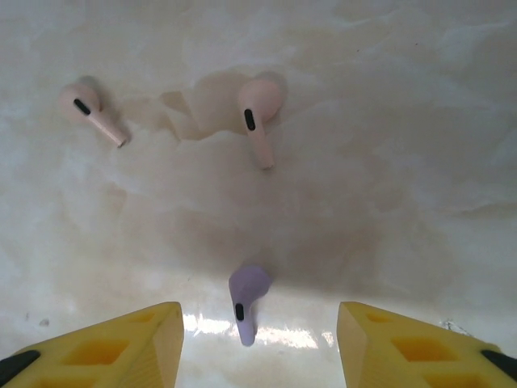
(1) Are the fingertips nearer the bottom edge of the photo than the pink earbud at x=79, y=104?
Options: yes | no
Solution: yes
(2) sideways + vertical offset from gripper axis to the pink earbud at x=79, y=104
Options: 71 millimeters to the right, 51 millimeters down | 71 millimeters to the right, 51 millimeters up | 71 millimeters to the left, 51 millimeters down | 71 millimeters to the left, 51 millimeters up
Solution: 71 millimeters to the left, 51 millimeters up
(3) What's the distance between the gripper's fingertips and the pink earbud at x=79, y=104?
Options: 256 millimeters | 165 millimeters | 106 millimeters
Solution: 106 millimeters
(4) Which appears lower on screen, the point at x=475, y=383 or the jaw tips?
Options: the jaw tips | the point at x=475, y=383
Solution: the point at x=475, y=383
